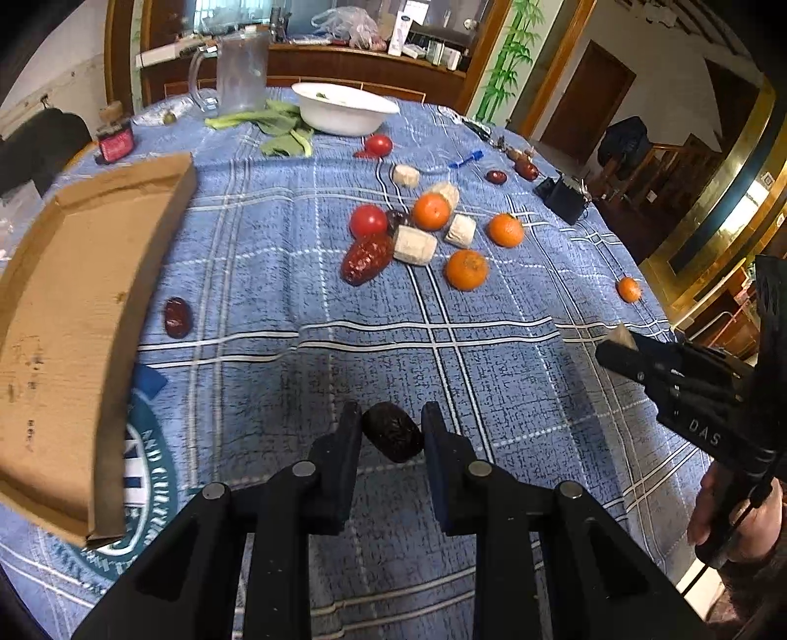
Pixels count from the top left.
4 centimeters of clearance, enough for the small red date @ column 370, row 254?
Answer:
Yes.
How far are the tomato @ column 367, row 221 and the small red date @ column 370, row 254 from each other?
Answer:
3.5 centimeters.
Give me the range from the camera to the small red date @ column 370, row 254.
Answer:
19.9 centimeters.
